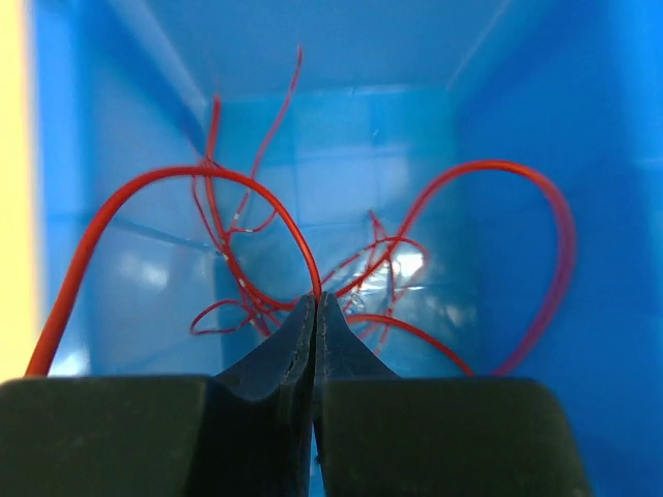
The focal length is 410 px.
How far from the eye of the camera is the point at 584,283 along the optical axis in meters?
0.13

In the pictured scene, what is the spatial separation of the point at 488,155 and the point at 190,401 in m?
0.19

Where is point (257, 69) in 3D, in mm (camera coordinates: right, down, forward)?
(-34, -80, 180)

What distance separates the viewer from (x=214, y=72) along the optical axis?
0.18m

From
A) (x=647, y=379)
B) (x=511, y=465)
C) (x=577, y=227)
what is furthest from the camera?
(x=577, y=227)

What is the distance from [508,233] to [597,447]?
0.09 m

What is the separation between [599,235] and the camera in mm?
124

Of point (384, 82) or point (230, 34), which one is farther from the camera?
point (384, 82)

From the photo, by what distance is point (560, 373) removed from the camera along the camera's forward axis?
0.15 metres

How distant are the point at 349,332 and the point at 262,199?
11.6cm

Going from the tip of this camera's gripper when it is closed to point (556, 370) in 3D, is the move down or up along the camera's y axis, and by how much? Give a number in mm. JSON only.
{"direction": "down", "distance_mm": 25}

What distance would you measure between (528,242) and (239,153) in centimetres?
13.8

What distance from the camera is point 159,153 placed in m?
0.16

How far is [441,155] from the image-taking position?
0.679 feet

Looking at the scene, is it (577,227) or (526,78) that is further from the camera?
(526,78)

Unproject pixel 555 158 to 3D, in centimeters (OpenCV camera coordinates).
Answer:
(7.7, -3.2, 14.1)

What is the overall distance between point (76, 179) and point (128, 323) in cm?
4.7

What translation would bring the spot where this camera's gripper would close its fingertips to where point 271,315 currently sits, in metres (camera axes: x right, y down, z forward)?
(-0.024, 0.012, 0.049)

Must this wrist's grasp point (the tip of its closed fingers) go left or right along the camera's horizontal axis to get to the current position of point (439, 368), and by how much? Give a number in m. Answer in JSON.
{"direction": "right", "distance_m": 0.058}

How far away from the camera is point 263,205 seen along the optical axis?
0.20 m

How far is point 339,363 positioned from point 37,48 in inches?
4.79

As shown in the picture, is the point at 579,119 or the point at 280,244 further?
the point at 280,244

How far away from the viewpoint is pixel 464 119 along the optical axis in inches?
8.10

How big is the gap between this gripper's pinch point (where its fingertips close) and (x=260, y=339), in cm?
6.1

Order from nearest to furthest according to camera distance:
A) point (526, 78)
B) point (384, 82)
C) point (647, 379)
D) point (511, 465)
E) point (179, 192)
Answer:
point (511, 465), point (647, 379), point (526, 78), point (179, 192), point (384, 82)

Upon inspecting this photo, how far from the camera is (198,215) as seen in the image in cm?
19.1

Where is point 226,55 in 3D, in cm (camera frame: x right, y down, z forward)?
(-4.4, -8.1, 16.7)
